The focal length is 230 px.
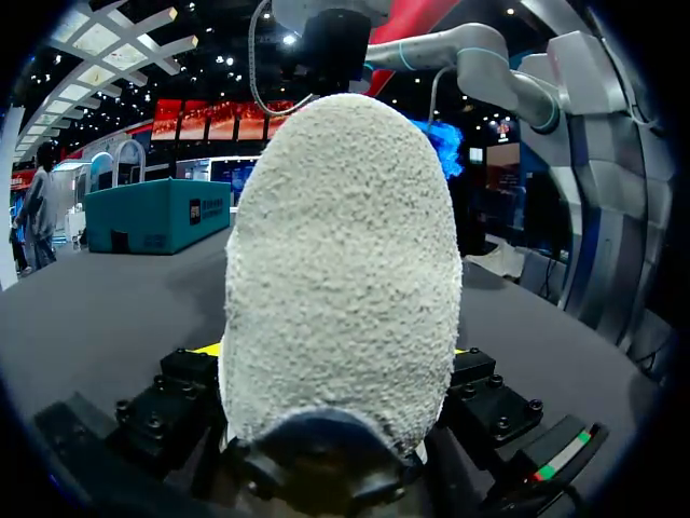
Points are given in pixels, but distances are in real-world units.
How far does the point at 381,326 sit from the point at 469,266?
0.45 m

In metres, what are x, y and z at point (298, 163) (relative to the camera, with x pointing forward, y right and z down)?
(0.054, -0.010, -0.024)

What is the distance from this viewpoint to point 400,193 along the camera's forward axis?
0.06m

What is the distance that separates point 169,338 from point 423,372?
184 mm

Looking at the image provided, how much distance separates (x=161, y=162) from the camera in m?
4.21

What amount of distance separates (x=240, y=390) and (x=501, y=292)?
354mm

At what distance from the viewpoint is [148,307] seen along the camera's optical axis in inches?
6.83

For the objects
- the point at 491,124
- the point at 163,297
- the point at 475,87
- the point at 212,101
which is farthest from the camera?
the point at 212,101

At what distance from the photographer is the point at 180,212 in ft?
1.18

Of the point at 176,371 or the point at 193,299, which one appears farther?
the point at 193,299

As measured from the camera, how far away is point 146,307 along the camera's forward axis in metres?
0.17

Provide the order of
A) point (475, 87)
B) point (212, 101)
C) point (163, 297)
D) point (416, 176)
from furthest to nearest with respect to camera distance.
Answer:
point (212, 101)
point (475, 87)
point (163, 297)
point (416, 176)

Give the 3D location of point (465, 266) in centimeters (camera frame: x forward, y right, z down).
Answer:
(41.1, 25.8, 1.5)

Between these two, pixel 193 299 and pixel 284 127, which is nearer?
pixel 284 127

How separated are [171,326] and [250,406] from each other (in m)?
0.16

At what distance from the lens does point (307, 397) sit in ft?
0.15

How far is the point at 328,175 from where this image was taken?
54 millimetres

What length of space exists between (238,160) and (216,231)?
520.7cm

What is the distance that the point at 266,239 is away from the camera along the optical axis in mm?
53

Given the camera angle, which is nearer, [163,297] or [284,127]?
[284,127]

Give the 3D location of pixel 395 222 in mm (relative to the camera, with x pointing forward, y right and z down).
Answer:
(54, 14, -9)

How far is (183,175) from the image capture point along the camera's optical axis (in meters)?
4.49

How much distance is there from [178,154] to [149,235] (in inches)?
238.07
